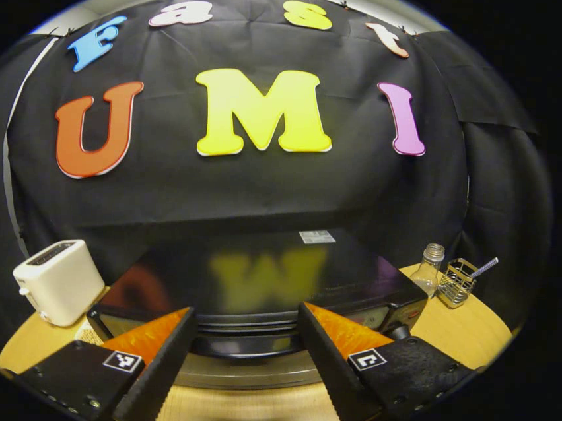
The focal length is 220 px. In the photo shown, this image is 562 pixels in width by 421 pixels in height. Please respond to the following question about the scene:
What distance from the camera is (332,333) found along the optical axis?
9.6 cm

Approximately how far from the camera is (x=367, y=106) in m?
0.515

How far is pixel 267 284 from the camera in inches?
7.01

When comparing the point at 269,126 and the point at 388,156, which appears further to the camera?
the point at 388,156

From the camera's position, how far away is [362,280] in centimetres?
17.9

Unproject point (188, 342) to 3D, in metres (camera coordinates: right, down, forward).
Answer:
(-0.055, 0.095, 0.099)

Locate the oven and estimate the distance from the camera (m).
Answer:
(251, 291), 0.165 m

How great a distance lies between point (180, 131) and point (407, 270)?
734mm

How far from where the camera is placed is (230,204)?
46.8 cm

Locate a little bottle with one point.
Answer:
(427, 278)

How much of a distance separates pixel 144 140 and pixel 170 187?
0.153 meters

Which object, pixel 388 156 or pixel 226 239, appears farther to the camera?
pixel 388 156

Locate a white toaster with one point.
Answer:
(56, 282)

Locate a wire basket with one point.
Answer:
[457, 282]

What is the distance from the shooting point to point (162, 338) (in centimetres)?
8.0

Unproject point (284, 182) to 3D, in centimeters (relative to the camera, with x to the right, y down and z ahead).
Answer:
(1.0, -7.5, 49.2)

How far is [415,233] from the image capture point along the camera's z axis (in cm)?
62.0

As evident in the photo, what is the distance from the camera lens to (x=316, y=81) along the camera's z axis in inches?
18.64

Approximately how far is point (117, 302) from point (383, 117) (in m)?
0.736

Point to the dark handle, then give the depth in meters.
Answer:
(241, 343), 0.119 meters

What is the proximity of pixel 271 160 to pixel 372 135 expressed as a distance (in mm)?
307

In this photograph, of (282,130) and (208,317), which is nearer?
(208,317)
